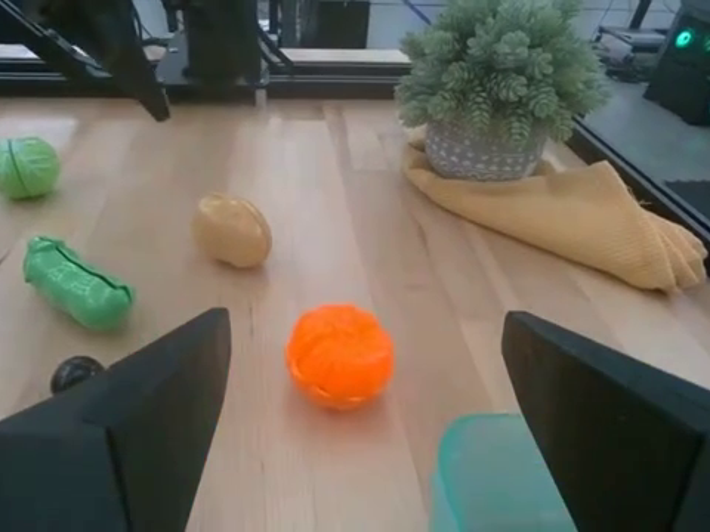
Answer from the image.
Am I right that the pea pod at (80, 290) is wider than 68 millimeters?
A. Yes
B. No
B.

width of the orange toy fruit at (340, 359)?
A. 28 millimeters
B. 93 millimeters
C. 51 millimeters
C.

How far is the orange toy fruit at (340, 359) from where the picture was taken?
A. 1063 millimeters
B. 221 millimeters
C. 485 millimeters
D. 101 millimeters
B.

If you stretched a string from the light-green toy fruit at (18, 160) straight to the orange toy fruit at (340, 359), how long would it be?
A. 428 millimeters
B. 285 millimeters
B.

